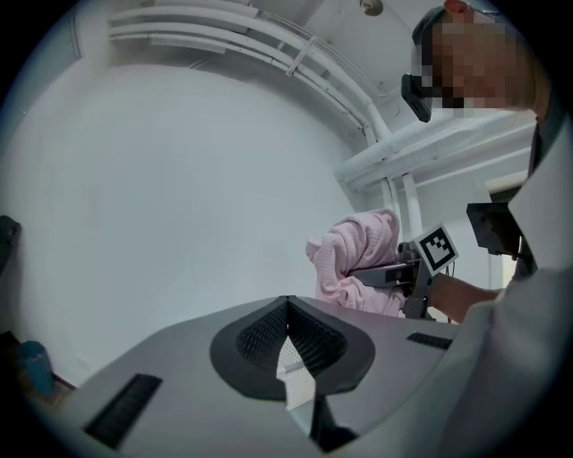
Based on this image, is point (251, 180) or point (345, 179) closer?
point (251, 180)

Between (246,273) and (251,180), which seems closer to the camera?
(246,273)

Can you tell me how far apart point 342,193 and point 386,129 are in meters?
0.644

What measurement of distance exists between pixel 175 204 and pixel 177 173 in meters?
0.165

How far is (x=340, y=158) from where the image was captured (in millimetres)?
1236

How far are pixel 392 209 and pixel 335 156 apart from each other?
2.372ft

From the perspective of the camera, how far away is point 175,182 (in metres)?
0.524

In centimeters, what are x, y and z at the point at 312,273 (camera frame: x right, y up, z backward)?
(16.6, -27.7, -83.1)

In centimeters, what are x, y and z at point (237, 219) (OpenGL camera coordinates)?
(-24.3, 5.2, -65.8)

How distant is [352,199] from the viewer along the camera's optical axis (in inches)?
47.59

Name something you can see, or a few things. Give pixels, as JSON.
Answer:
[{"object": "cloth", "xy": [354, 264]}]

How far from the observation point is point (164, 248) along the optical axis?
471 mm

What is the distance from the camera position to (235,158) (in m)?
0.695

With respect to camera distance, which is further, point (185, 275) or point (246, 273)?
point (246, 273)

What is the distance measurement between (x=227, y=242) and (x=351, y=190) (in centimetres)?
119.1

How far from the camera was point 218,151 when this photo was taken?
64.7 centimetres

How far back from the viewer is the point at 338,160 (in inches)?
47.67

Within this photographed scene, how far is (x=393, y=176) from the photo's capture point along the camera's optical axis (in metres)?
0.883
